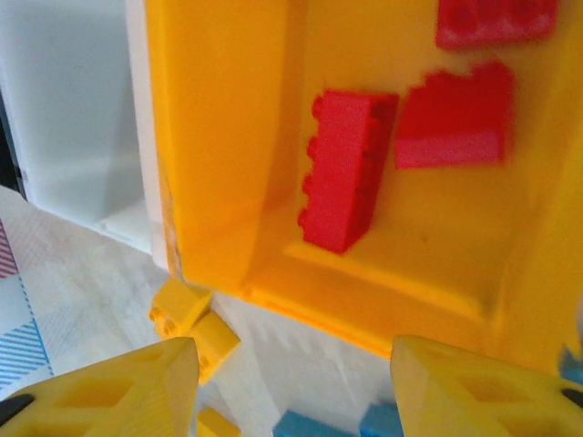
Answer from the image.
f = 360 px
**Question:** Along the viewing direction, how far away is the yellow-orange container at x=229, y=137 (centimeters)? Roughly is fine. Leave out the unit.
**Answer:** 13

**Question:** From the camera, how far is the spot at x=390, y=201 (centimeters)? Roughly is fine. Leave out the unit.
**Answer:** 16

**Question:** In this picture, how far from the camera is the spot at x=212, y=411 (centimeters)? Roughly is fine. Leave out the unit.
**Answer:** 31

**Question:** distance camera the spot at x=434, y=116
(Unit: centimeters) Roughly is fine. Leave out the unit.
**Answer:** 12

**Question:** Hey, which is nearer the camera, the spot at x=143, y=125 or the spot at x=520, y=367?
**Answer:** spot at x=520, y=367

